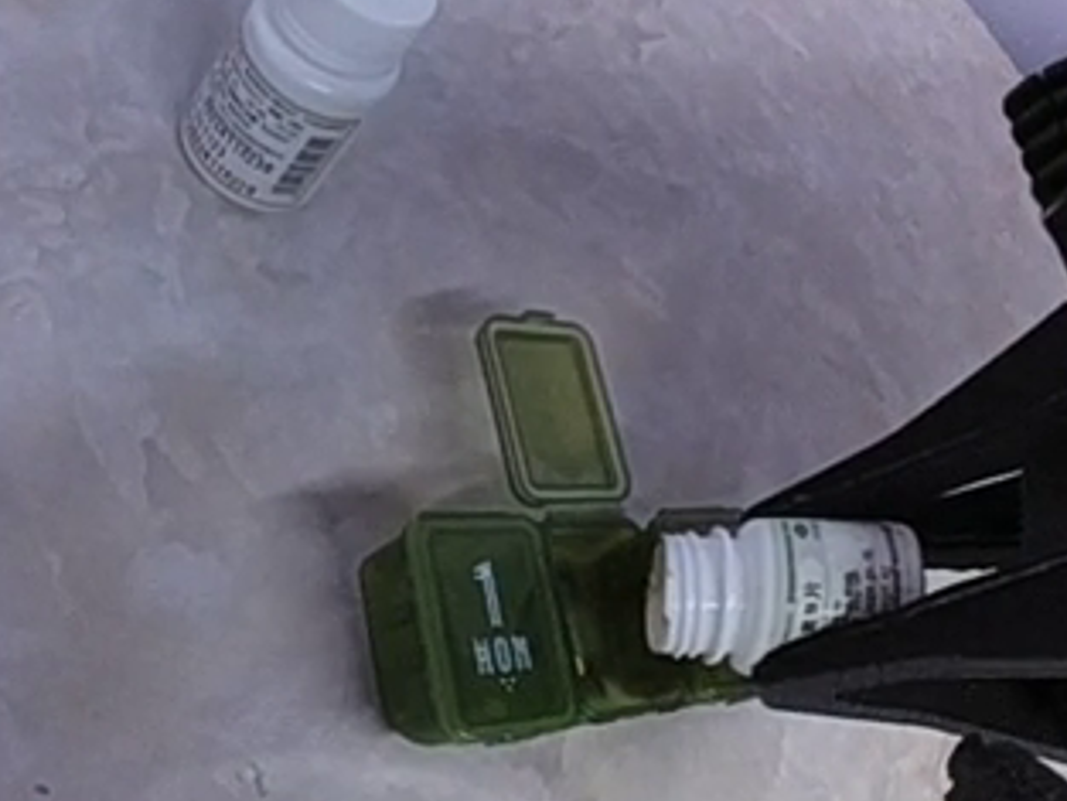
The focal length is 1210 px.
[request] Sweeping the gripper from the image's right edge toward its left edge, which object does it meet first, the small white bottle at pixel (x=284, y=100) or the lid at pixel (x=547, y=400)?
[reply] The lid.
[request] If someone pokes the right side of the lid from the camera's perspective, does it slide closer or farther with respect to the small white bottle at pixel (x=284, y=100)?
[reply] Closer.
